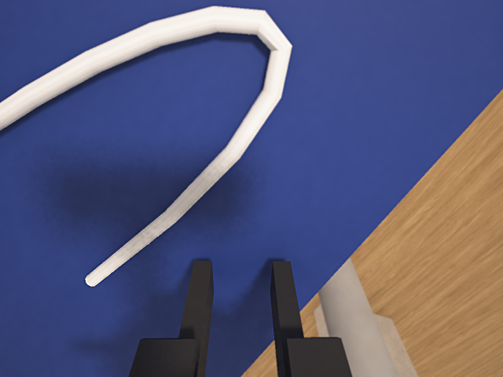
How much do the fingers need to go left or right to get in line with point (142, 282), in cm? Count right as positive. -5.1
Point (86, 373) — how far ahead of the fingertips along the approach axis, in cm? 0.7
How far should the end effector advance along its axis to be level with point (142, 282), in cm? 0.5
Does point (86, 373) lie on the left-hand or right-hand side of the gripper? left
